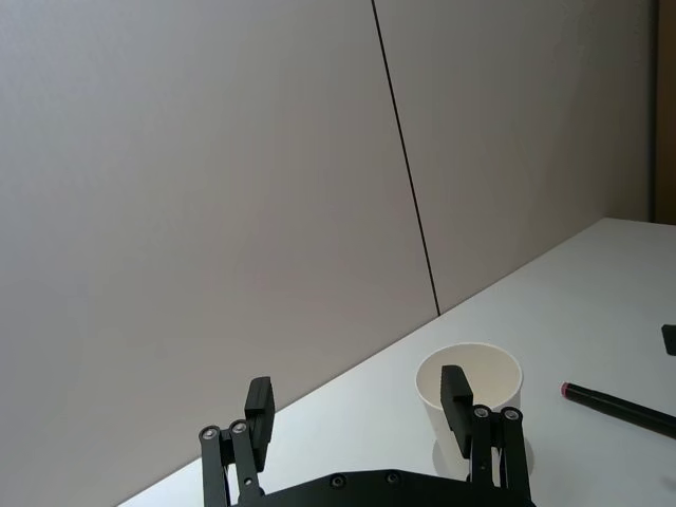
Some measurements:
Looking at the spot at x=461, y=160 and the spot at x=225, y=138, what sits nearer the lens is the spot at x=225, y=138.
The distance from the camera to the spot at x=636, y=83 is 76.8 cm.
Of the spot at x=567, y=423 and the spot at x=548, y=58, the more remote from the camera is the spot at x=548, y=58.
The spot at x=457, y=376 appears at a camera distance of 17.3 cm.
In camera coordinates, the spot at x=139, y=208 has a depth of 41.1 cm.
